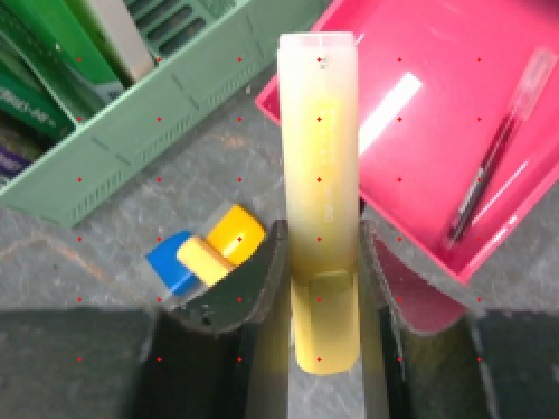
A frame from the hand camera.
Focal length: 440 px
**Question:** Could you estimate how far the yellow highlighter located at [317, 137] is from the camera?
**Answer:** Roughly 5 in.

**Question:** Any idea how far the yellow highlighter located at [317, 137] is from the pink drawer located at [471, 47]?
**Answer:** Just about 8 in.

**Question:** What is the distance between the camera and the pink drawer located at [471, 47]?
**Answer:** The pink drawer located at [471, 47] sits about 11 in away.

